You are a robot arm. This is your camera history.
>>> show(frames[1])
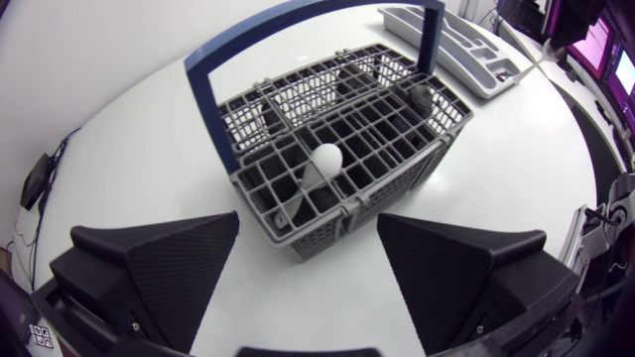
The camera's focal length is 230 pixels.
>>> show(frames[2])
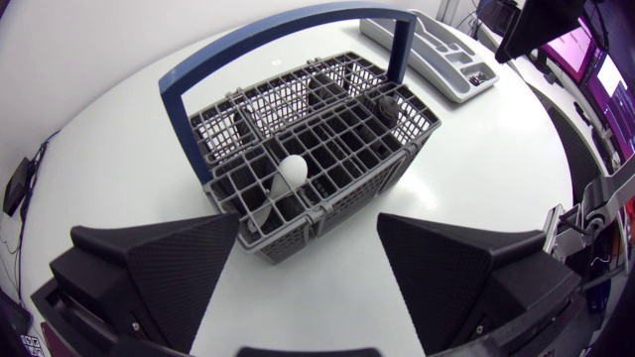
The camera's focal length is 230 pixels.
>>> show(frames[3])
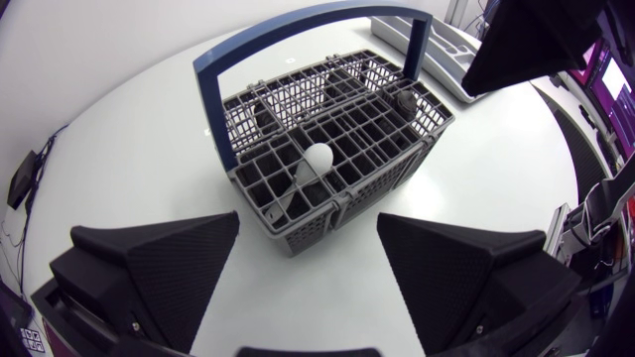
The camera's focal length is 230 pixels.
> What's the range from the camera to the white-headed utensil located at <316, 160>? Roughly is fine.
165 mm.
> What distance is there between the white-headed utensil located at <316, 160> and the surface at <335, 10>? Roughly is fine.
105 mm.
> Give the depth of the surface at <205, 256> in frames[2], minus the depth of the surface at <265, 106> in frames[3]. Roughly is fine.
-128 mm.
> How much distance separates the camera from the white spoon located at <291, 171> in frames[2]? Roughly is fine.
161 mm.
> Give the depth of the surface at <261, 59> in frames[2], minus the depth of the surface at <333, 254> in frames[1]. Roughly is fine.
219 mm.
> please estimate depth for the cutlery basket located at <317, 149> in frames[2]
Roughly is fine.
182 mm.
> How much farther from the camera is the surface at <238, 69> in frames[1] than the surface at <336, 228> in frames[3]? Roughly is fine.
192 mm.
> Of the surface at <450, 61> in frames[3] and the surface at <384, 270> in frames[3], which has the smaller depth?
The surface at <384, 270> in frames[3].
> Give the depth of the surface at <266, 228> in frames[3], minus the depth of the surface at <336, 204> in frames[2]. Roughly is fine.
-26 mm.
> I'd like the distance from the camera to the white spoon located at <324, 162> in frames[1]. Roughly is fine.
154 mm.
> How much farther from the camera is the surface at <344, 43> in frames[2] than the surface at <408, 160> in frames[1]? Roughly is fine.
341 mm.
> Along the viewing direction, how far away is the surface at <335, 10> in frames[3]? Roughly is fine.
114 mm.
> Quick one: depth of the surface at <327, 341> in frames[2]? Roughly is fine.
188 mm.
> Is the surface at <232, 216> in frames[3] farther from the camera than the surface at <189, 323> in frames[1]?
Yes.
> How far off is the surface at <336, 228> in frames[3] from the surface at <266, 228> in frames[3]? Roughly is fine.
123 mm.
